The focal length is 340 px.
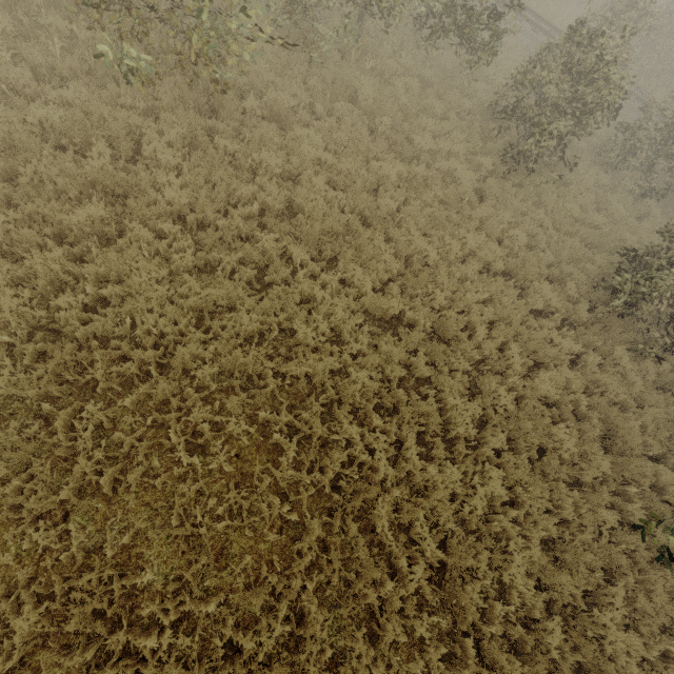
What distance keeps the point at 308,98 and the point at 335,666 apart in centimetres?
1193

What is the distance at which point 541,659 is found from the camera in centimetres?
504

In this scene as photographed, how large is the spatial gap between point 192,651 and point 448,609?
3.75 metres

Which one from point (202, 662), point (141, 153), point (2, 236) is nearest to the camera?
point (202, 662)

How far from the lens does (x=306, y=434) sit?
5.68m

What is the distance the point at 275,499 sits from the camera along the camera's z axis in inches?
196

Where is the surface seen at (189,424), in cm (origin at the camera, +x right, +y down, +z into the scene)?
(-229, 136, 521)

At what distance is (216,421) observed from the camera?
536 centimetres

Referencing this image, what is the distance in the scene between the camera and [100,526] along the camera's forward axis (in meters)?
4.39

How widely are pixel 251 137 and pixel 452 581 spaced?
379 inches

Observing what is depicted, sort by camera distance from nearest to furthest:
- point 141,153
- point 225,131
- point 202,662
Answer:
point 202,662 < point 141,153 < point 225,131

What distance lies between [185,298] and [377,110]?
25.2ft

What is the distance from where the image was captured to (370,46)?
10.9m

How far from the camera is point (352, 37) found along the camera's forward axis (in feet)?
27.9

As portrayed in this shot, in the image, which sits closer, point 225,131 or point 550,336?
point 225,131

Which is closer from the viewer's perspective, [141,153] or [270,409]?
[270,409]

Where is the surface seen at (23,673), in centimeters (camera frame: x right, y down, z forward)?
(-337, 362, 362)

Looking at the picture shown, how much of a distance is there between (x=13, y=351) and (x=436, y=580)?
7.25 meters

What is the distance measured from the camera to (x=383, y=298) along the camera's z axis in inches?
286

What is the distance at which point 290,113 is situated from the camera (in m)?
8.26

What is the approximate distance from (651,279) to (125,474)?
38.5 ft

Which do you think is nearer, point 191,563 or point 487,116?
point 191,563

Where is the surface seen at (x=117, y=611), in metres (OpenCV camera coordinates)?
(-2.68, 3.35, 4.12)
